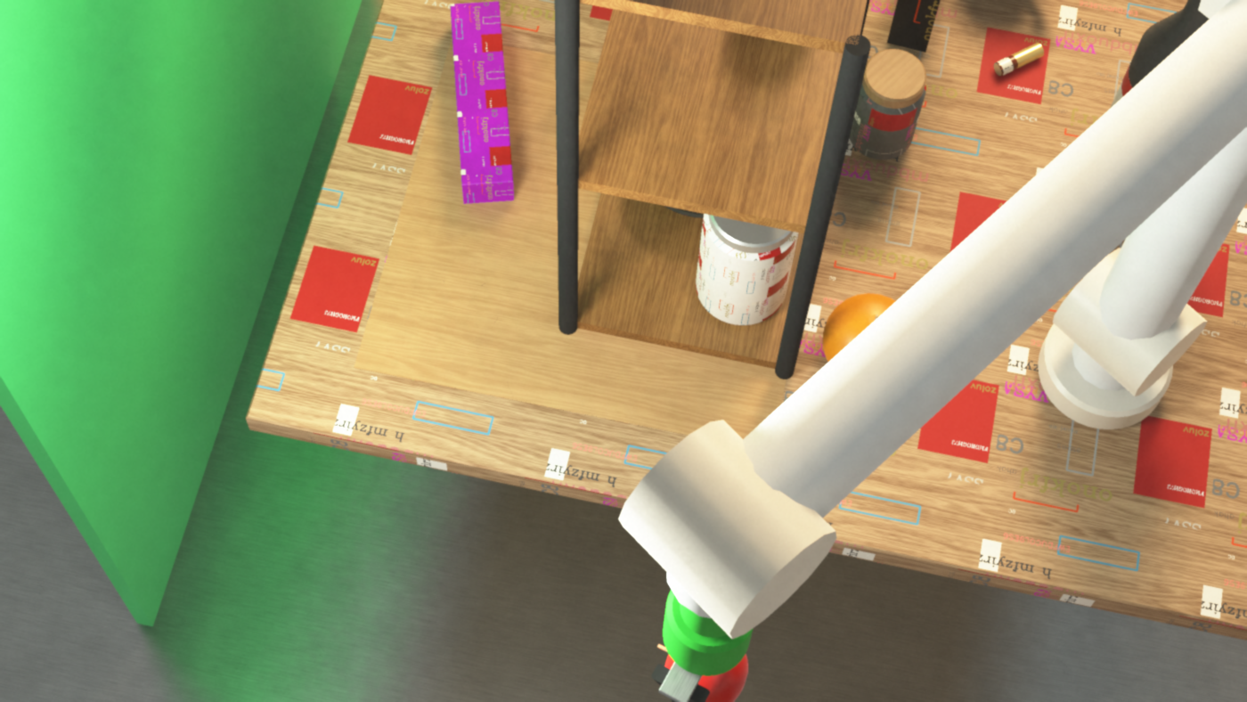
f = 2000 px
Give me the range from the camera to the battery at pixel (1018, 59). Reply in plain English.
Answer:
Relative to the camera, the battery at pixel (1018, 59) sits at a depth of 1.95 m.
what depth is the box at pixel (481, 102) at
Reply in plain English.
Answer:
The camera is separated from the box at pixel (481, 102) by 1.89 m.
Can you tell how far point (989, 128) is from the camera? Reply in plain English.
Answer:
The distance between the lens and point (989, 128) is 1.93 m.
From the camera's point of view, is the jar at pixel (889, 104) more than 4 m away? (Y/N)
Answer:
N.
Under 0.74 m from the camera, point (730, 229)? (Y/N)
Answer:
N.
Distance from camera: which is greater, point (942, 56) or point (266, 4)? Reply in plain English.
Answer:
Between point (942, 56) and point (266, 4), the more distant from the lens is point (266, 4).
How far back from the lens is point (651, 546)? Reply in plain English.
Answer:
The distance between the lens and point (651, 546) is 1.17 m.
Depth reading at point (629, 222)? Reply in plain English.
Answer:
Looking through the camera, point (629, 222) is about 1.86 m away.
